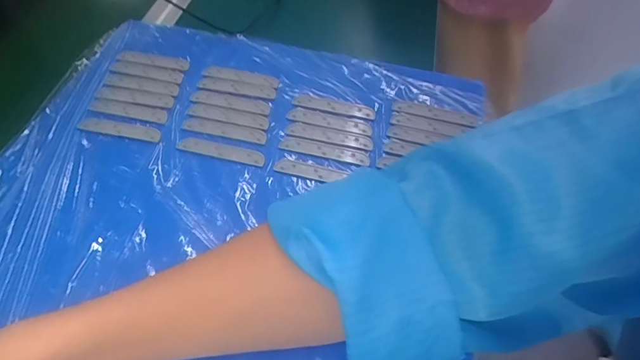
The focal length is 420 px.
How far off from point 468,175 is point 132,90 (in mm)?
332

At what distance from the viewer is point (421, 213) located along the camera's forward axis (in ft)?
0.774

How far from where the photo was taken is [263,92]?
0.411m

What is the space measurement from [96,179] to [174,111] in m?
0.091

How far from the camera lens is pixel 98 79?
0.419 metres

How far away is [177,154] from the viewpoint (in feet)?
1.194

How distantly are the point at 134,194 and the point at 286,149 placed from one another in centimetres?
12.8

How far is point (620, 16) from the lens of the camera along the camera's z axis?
89.8 centimetres

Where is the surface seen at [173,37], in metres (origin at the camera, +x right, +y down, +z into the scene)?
(-0.162, -0.158, 0.467)

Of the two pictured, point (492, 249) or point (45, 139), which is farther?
point (45, 139)

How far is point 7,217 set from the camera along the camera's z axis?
1.059 feet

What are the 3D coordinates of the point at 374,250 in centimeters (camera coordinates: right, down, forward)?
(2.8, 3.6, 21.4)

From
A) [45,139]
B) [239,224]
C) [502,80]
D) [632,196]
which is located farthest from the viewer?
[502,80]

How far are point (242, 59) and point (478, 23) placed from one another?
0.395 meters

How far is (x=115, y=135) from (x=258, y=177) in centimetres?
13.9

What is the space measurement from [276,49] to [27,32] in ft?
2.637

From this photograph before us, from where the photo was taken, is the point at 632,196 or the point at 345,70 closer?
the point at 632,196

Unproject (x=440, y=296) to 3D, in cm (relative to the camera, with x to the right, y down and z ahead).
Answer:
(6.2, 6.0, 21.6)

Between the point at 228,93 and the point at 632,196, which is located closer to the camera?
the point at 632,196

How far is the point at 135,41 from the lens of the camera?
0.457 m

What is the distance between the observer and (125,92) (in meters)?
0.409

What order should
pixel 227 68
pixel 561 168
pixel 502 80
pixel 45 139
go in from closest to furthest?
pixel 561 168 < pixel 45 139 < pixel 227 68 < pixel 502 80

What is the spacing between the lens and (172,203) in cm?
32.9
